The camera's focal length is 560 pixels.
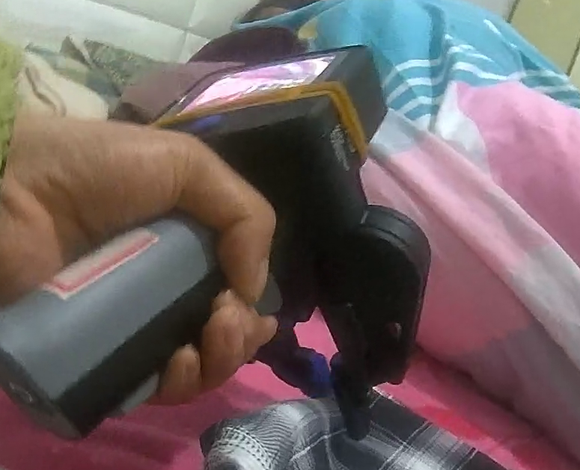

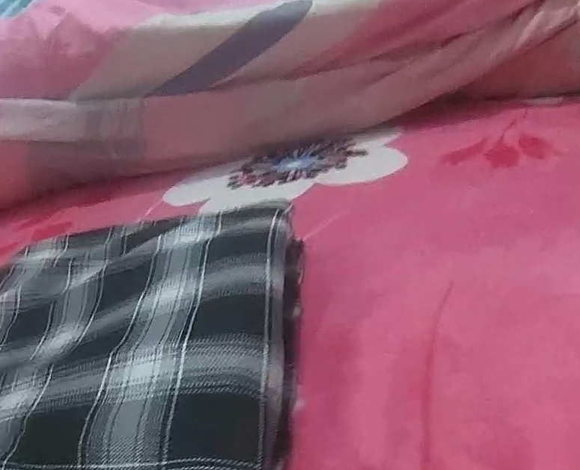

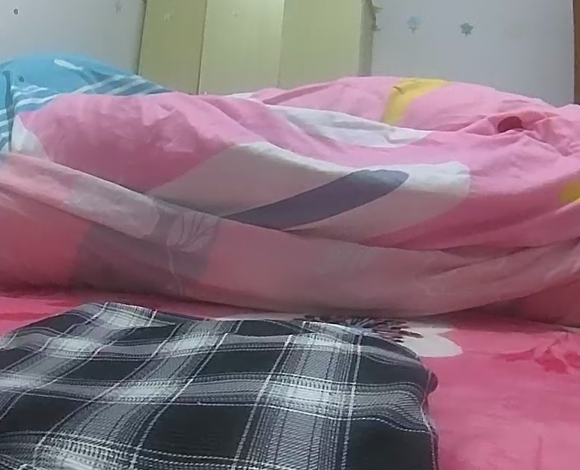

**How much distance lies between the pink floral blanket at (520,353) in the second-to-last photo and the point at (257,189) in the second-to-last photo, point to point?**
0.349 m

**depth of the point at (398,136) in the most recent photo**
0.708 m

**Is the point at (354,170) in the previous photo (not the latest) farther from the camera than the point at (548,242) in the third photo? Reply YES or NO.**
NO

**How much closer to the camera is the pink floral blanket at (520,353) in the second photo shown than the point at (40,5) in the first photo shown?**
0.642 m

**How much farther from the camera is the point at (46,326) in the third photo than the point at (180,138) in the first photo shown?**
0.136 m

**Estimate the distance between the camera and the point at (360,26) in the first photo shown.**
0.609 m

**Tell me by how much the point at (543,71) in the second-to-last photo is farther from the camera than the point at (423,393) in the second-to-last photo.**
0.434 m

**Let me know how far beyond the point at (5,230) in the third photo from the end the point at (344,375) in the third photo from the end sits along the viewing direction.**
0.103 m

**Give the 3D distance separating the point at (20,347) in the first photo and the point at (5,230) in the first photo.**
0.033 m

